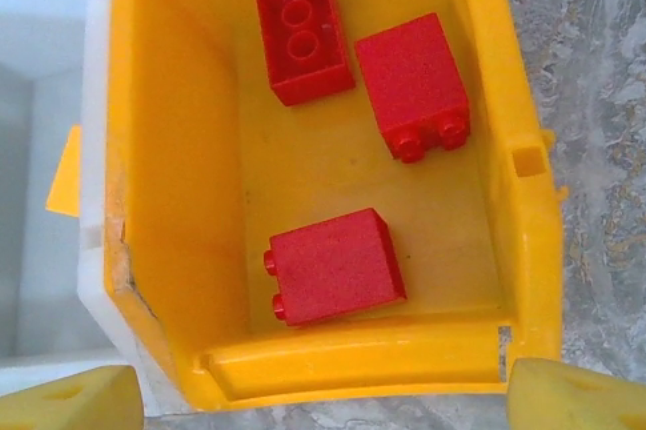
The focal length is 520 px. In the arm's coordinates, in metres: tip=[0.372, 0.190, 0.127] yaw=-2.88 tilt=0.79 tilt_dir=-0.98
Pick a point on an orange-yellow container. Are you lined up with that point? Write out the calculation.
Orange-yellow container: at (357, 370)
Going straight down, the gripper lands at: (398, 371)
Offset right in the picture: about -0.012 m
Offset up in the picture: about 0.000 m
Picture right, in the arm's axes = (cos(yaw), sin(yaw)) = (cos(-2.88), sin(-2.88)) = (-0.966, -0.259)
Picture up, in the arm's axes = (-sin(yaw), cos(yaw)) = (0.259, -0.966)
Move = offset right * picture right + offset up * picture up = -0.012 * (-0.966, -0.259) + 0.000 * (0.259, -0.966) = (0.012, 0.003) m
New position = tip + move = (0.372, 0.190) + (0.012, 0.003) = (0.384, 0.193) m
Distance to move = sqrt(0.012^2 + 0.003^2) = 0.012 m
Lined up (within 0.02 m)? 0.012 < 0.02, so yes
